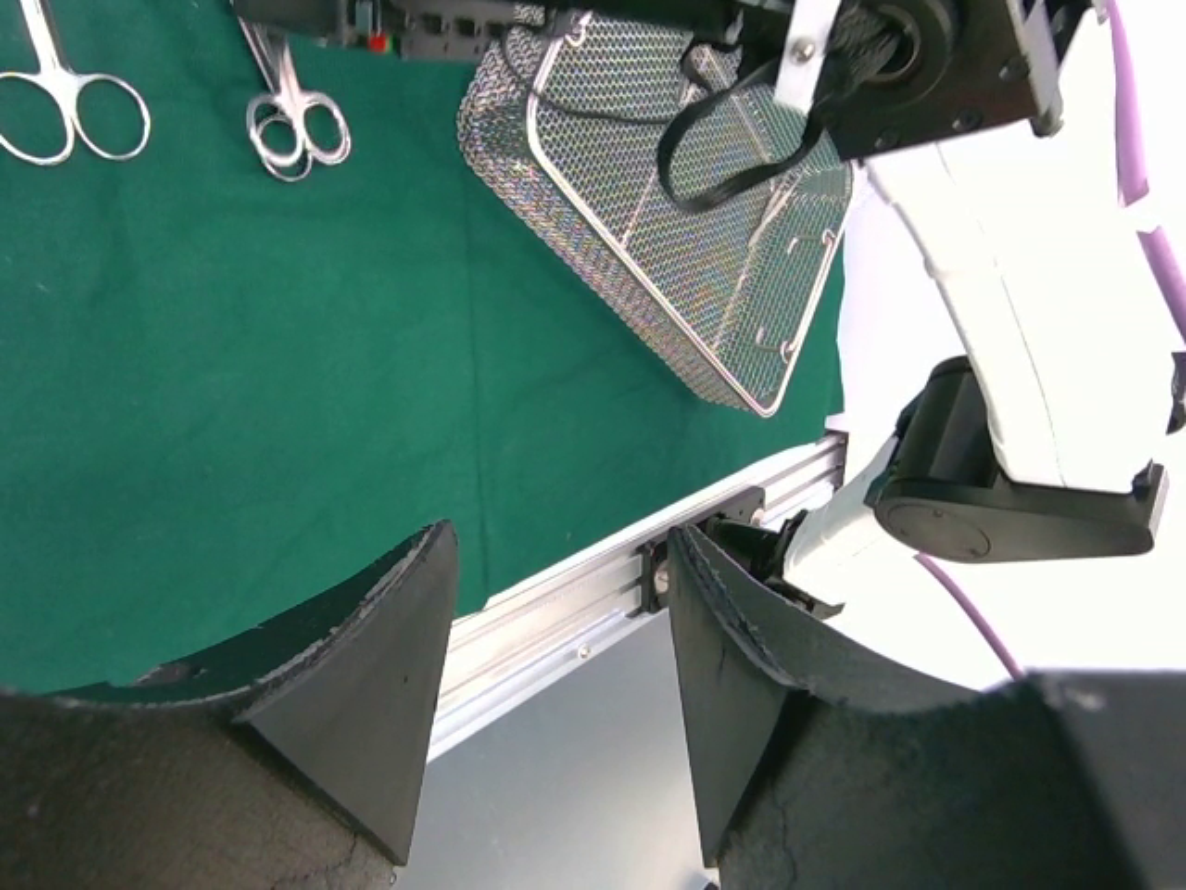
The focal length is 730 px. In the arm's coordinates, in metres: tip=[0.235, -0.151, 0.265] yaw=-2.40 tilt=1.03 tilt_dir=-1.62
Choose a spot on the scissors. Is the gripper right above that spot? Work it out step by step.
Scissors: pixel (56, 78)
Spot straight below the gripper: (138, 399)
Error right in the image ≈ -0.013 m
Error up in the image ≈ 0.122 m
Image right, in the arm's axes = (cos(yaw), sin(yaw)) = (cos(-2.40), sin(-2.40)) = (-0.737, -0.675)
Image up, in the arm's axes = (-sin(yaw), cos(yaw)) = (0.675, -0.737)
Move = error right * image right + error up * image up = -0.013 * (-0.737, -0.675) + 0.122 * (0.675, -0.737) = (0.092, -0.081) m
New position = tip + move = (0.235, -0.151) + (0.092, -0.081) = (0.327, -0.232) m
Distance to move = sqrt(0.092^2 + (-0.081)^2) = 0.123 m
Lined up (within 0.02 m)? 0.123 >= 0.02, so no
